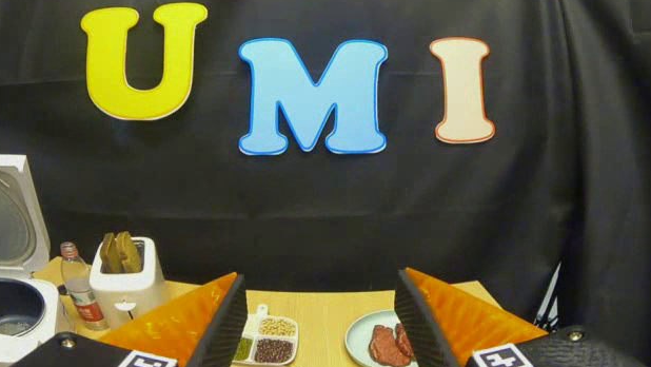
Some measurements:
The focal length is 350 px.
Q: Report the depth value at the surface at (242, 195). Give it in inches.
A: Approximately 30.1 inches.
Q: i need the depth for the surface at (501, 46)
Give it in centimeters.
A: Approximately 76.6 centimeters.
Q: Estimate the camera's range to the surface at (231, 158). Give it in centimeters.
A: Approximately 74.1 centimeters.
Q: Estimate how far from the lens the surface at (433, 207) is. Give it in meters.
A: Approximately 0.821 meters.
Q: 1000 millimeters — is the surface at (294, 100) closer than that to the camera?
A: Yes.
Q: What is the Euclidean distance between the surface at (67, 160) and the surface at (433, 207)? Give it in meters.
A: Approximately 0.940 meters.
